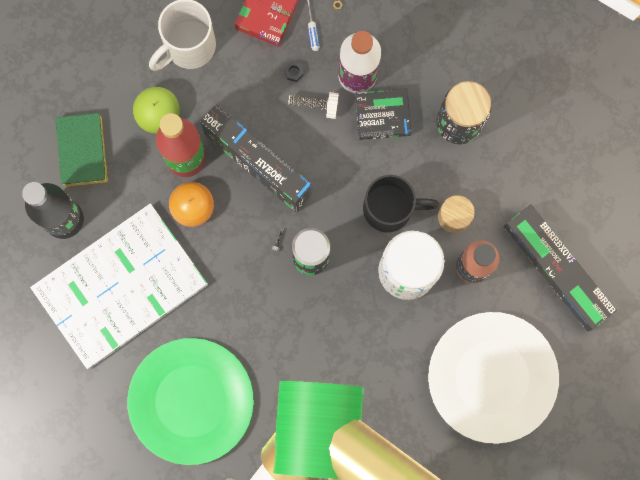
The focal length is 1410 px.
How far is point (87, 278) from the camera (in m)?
2.059
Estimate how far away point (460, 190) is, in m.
2.103
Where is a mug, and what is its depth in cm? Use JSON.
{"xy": [184, 34], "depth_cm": 212.7}
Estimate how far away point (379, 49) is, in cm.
199.2
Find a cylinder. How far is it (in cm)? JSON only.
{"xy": [456, 214], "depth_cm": 205.1}
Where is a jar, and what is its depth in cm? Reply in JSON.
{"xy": [411, 265], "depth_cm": 194.0}
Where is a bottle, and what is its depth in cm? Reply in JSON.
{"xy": [52, 209], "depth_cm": 192.3}
